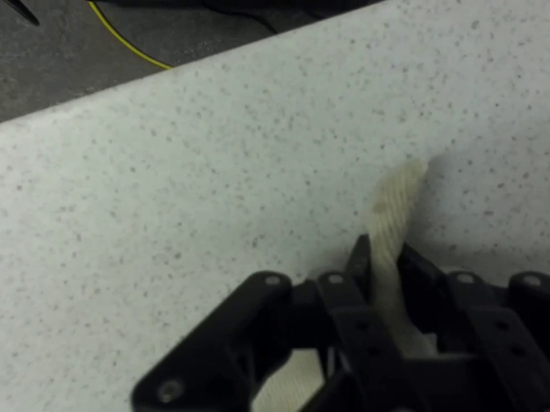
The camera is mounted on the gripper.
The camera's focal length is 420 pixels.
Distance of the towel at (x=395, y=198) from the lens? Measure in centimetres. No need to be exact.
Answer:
Close to 16 centimetres.
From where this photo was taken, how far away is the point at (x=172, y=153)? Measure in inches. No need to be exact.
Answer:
It's roughly 7 inches from the lens.
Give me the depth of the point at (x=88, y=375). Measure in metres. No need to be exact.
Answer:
0.19 metres, roughly.
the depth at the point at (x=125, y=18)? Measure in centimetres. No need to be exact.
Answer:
101 centimetres from the camera.
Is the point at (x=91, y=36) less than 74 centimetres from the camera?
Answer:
No.
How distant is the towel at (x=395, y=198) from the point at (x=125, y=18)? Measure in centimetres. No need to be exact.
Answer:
~104 centimetres
